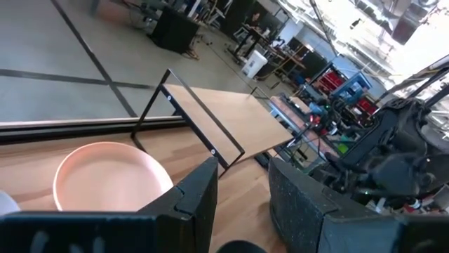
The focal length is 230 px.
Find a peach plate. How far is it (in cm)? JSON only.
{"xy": [111, 178], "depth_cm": 38.2}
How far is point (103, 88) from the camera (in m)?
1.963
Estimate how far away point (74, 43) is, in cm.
219.0
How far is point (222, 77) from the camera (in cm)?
441.5
